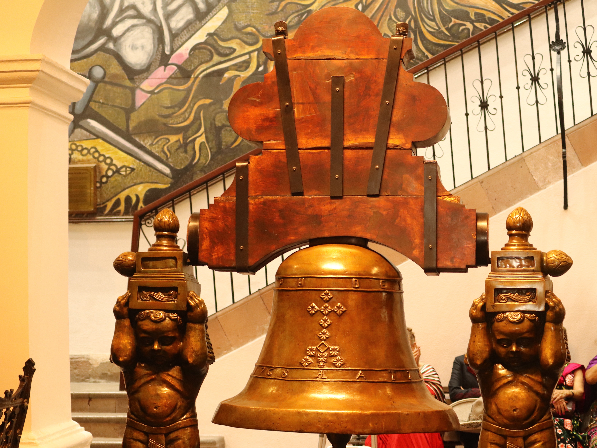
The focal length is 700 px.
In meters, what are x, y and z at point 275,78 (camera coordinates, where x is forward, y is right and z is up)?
(2.02, -0.07, 0.42)

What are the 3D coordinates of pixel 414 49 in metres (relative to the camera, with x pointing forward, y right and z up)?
(7.37, 1.23, 1.85)

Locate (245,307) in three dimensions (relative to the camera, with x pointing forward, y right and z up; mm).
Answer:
(5855, -450, -700)

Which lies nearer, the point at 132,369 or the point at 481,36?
the point at 132,369

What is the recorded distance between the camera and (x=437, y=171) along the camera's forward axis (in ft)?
6.29

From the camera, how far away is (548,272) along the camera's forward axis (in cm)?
187

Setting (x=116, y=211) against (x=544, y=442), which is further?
(x=116, y=211)

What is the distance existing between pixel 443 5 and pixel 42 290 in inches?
232

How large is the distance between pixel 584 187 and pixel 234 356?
10.3 ft

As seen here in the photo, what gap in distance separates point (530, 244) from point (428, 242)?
29 cm

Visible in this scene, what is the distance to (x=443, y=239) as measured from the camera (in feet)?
6.17

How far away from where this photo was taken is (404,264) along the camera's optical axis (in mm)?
5625

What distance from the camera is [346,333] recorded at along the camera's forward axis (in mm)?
1871

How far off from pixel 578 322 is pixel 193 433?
14.3 feet

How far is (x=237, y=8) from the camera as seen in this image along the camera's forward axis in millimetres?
7758

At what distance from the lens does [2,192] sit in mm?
2955

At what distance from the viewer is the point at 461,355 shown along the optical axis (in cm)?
554

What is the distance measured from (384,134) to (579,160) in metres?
4.28

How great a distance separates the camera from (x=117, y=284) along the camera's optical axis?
7480 millimetres

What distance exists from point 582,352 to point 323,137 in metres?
4.33

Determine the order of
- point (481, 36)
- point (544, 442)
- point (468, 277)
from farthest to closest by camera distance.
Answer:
point (481, 36), point (468, 277), point (544, 442)

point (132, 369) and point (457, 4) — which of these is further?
point (457, 4)

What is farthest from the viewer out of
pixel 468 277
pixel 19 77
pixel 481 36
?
pixel 481 36
